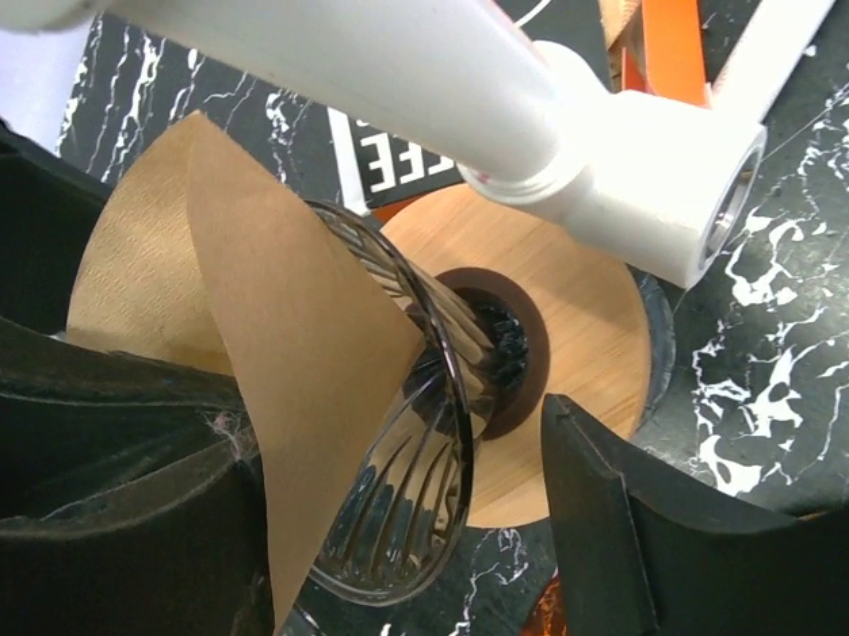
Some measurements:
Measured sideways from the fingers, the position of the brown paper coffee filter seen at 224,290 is 3 cm left.
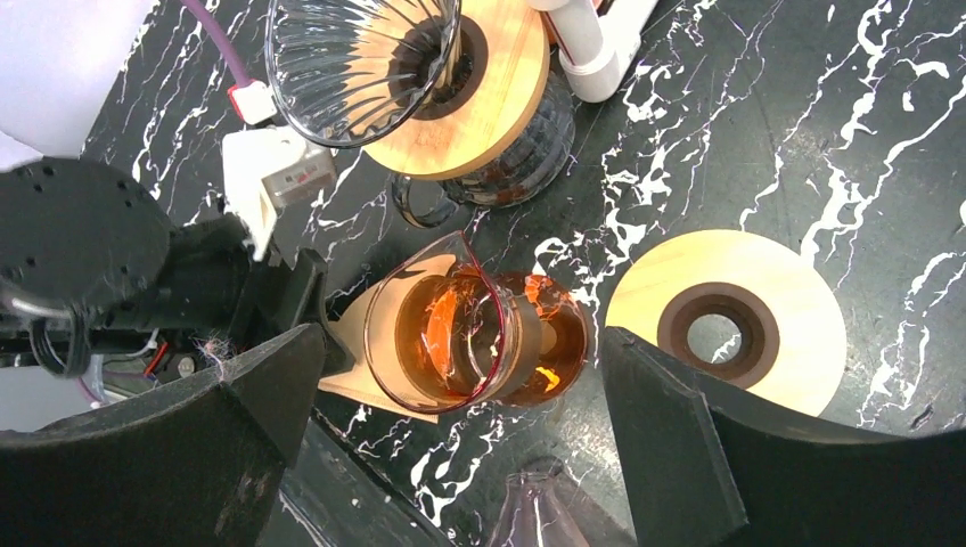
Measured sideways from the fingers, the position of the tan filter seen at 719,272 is 14 cm right.
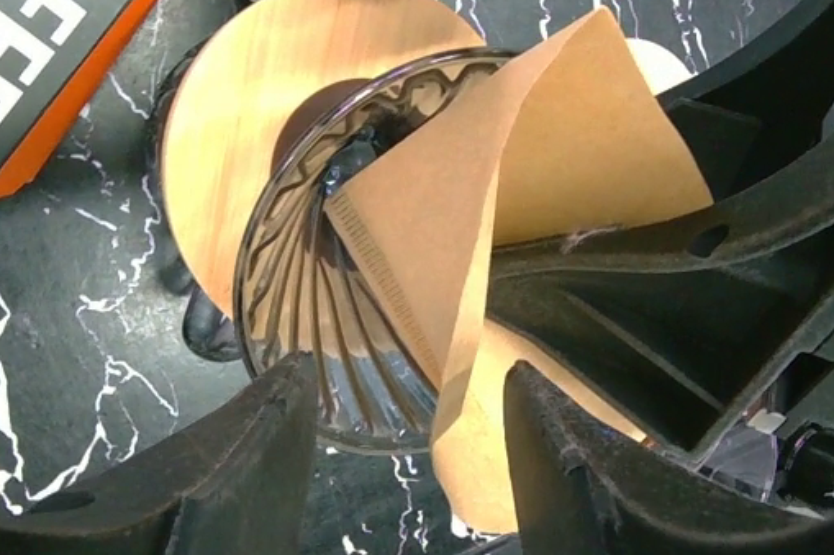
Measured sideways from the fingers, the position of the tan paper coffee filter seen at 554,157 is 3 cm right.
